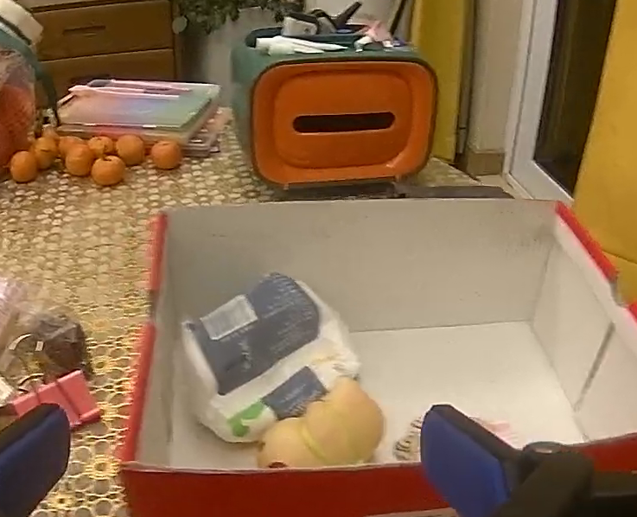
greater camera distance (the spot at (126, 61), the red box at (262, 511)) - The spot at (126, 61)
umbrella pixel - No umbrella in this image
